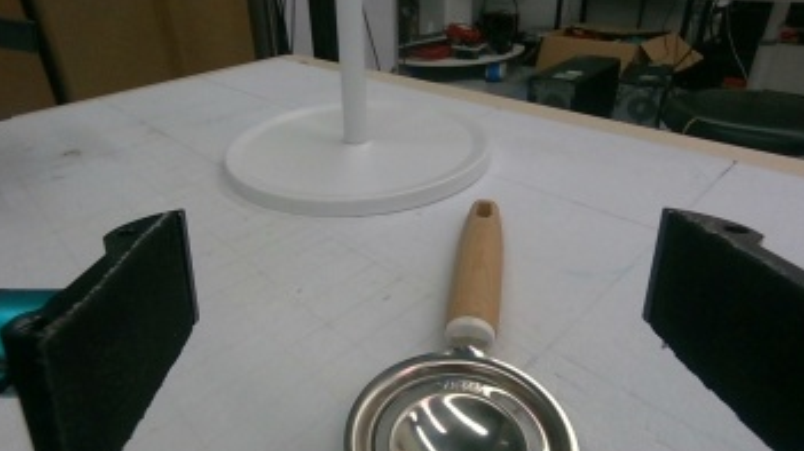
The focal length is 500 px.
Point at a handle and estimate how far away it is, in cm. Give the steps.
Position in the image: (475, 287)
Endpoints: (454, 271), (499, 278)
Apparent size = √((499 − 454)² + (278 − 271)²) = 46 px
Real size ≈ 2.0 cm
Depth = focal length × real size / apparent size = 500 × 2.0 / 46 = 21.7 cm
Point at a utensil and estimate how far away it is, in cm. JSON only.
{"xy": [456, 422], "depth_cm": 16.8}
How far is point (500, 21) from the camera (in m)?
3.028
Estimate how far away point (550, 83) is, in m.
1.584
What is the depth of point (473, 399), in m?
0.173
